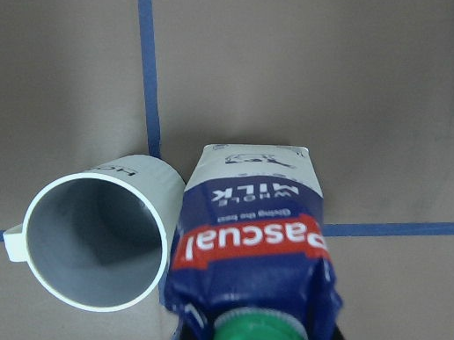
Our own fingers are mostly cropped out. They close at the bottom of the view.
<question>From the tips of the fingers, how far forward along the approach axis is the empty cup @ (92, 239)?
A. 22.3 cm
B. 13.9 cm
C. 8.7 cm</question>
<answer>B</answer>
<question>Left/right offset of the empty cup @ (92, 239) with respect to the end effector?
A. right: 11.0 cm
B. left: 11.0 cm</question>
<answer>B</answer>
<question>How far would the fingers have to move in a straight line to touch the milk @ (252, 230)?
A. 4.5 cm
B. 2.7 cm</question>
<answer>A</answer>
